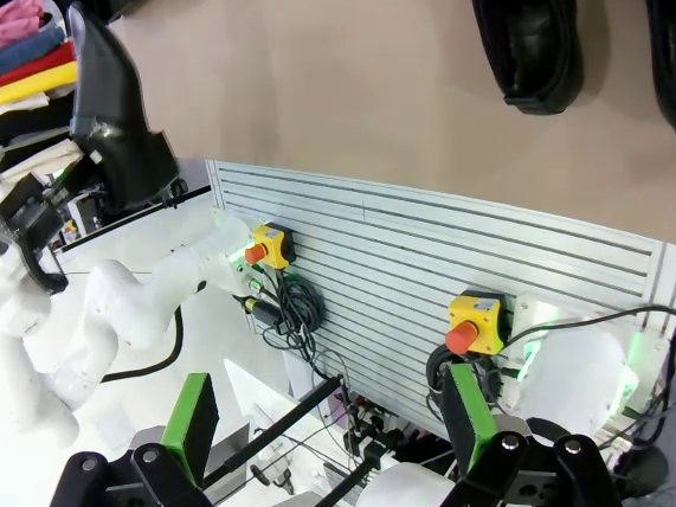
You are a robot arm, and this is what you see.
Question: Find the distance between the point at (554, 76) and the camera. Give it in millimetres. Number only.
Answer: 251

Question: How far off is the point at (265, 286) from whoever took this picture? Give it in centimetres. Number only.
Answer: 102.7

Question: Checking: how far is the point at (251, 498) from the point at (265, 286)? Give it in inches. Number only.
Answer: 36.7

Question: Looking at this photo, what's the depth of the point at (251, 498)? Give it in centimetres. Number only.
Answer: 141.0

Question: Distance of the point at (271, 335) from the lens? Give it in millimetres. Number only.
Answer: 1187

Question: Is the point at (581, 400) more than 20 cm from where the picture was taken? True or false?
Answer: true

